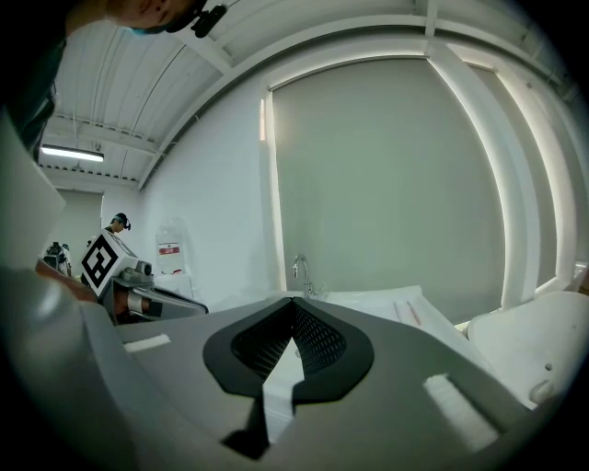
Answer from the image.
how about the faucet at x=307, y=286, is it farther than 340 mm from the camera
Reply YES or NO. YES.
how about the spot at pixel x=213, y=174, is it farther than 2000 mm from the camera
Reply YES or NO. NO.
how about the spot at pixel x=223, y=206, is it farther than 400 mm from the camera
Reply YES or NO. YES.
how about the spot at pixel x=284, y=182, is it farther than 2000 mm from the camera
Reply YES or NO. NO.
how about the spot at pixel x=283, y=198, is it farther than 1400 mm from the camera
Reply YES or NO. NO.
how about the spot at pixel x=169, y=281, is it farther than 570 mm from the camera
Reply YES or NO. YES.
